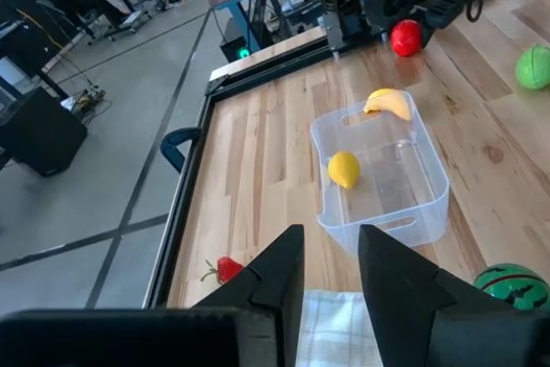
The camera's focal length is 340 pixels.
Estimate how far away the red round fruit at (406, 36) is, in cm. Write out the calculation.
Real span ~ 6.5 cm
Endpoints: (406, 20), (406, 56)
Span in pixels = 56 - 20 = 36 px
Depth = focal length * real span / span in pixels = 340 * 6.5 / 36 = 61.4 cm
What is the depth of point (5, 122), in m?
3.02
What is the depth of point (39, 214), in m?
2.95
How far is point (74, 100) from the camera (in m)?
4.16
